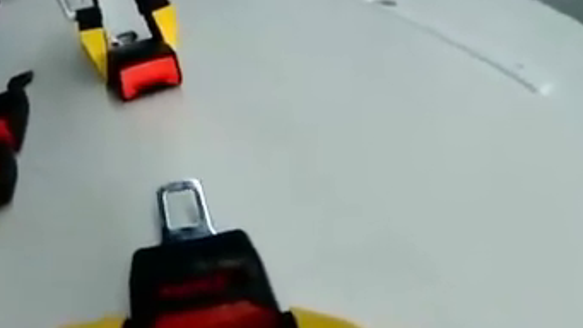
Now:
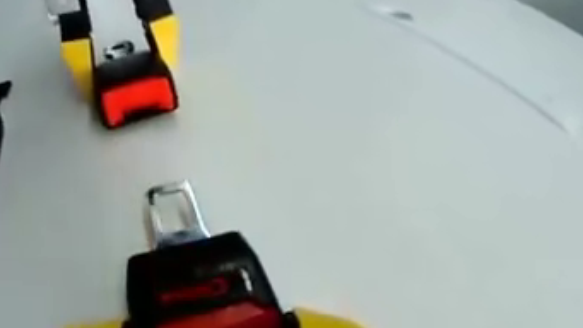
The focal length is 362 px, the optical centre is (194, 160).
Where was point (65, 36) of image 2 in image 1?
[82, 27]
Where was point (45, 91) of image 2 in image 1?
[65, 74]
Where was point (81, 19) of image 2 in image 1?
[94, 13]
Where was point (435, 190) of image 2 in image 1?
[404, 138]
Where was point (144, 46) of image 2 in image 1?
[147, 35]
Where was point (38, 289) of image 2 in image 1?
[63, 220]
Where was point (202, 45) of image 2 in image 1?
[203, 35]
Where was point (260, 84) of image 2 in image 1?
[253, 63]
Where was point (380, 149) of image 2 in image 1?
[355, 108]
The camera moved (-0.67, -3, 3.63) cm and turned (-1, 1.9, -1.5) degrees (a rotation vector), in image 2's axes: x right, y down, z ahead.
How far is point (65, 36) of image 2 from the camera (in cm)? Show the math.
Match in image 1: (82, 27)
Lens distortion: too large to triangulate
Depth by eye ≈ 22.9 cm
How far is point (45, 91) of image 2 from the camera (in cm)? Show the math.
Match in image 1: (65, 74)
Lens distortion: too large to triangulate
Depth by eye ≈ 28.5 cm
